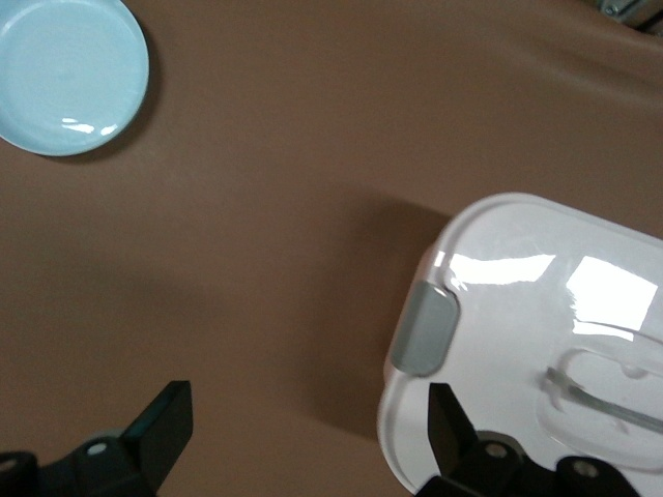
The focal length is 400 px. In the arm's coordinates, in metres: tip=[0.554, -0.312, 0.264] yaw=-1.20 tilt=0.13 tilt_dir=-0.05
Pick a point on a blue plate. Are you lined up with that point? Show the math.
Blue plate: pixel (75, 67)
Going straight down, the gripper lands at: (313, 317)
Gap right in the picture ≈ -0.246 m
Gap up in the picture ≈ 0.270 m
Picture right, in the arm's axes = (cos(yaw), sin(yaw)) = (cos(-1.20), sin(-1.20)) = (0.362, -0.932)
Picture up, in the arm's axes = (-sin(yaw), cos(yaw)) = (0.932, 0.362)
Move = gap right × picture right + gap up × picture up = -0.246 × (0.362, -0.932) + 0.270 × (0.932, 0.362) = (0.163, 0.327) m
New position = tip + move = (0.554, -0.312) + (0.163, 0.327) = (0.717, 0.015) m
Distance to move = √(0.163² + 0.327²) = 0.365 m
Lined up (within 0.02 m)? 0.365 ≥ 0.02, so no
